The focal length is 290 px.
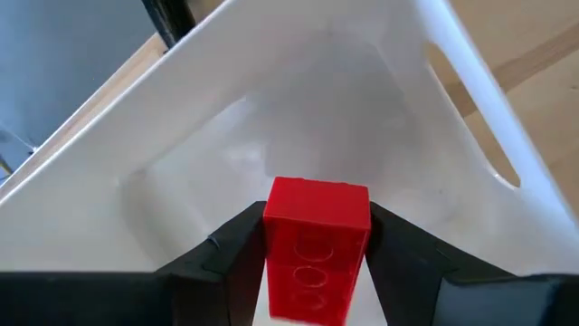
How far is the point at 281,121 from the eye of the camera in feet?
0.549

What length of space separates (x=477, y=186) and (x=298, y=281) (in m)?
0.114

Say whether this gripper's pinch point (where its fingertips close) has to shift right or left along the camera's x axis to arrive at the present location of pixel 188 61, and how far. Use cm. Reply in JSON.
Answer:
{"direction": "left", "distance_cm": 4.5}

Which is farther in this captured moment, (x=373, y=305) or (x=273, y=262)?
(x=373, y=305)

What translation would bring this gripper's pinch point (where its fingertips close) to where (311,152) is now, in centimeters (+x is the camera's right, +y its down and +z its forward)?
(0.1, -2.6, 5.9)

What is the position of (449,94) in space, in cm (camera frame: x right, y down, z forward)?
(8.1, -3.6, 15.0)

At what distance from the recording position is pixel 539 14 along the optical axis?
0.135 meters

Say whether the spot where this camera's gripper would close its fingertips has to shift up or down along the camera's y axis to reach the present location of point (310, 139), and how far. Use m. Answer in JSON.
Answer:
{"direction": "up", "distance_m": 0.034}

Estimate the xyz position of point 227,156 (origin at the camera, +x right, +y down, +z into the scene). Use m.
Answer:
(-0.039, -0.006, 0.178)

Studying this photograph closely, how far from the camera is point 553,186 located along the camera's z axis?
7.5 centimetres

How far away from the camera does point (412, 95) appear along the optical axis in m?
0.153

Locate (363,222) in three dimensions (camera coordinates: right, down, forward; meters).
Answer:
(0.022, 0.017, 0.089)

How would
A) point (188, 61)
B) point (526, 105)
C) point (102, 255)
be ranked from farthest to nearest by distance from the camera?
1. point (102, 255)
2. point (526, 105)
3. point (188, 61)

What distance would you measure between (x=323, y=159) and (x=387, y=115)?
4.2cm

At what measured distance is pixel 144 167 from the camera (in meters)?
0.184

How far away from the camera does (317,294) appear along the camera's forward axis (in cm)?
10.7

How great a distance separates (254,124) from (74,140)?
8.9cm

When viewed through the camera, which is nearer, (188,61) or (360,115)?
(188,61)

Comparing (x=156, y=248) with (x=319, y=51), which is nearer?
(x=319, y=51)

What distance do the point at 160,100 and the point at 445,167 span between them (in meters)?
0.143

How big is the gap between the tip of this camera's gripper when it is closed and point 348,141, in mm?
66

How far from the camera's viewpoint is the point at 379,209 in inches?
3.87

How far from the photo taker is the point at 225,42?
0.335 ft

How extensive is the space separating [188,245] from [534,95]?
0.216m

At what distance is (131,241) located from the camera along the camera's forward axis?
0.187m

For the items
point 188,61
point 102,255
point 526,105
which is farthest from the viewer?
point 102,255

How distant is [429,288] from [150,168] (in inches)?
6.79
